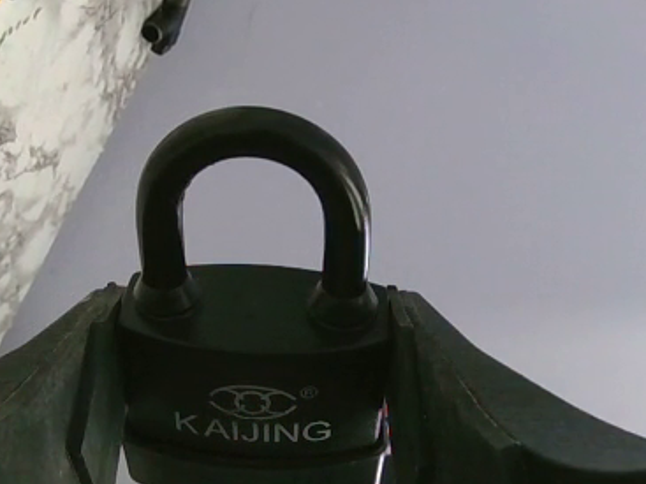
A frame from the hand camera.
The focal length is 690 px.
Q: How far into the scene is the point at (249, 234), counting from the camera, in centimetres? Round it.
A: 78
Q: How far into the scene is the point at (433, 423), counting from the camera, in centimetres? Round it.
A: 10
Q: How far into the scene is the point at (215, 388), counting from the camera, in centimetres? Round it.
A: 13
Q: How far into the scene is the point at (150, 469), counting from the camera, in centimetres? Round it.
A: 14
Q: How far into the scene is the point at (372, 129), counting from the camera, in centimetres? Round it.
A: 80
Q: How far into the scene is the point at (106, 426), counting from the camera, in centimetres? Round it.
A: 12
